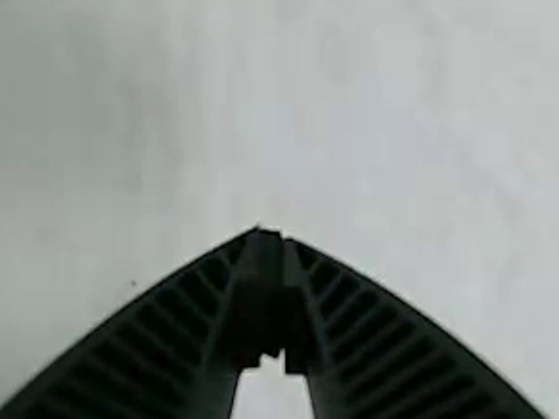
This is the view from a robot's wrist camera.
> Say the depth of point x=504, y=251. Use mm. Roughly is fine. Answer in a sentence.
Point x=504, y=251 has a depth from the camera of 167mm.
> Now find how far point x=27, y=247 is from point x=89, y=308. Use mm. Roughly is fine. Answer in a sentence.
The segment joining point x=89, y=308 and point x=27, y=247 has a length of 18mm.
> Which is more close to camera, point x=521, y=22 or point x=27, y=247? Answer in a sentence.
Of point x=521, y=22 and point x=27, y=247, nearest the camera position is point x=521, y=22.
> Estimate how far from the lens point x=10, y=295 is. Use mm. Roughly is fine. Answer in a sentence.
Relative to the camera, point x=10, y=295 sits at a depth of 184mm.
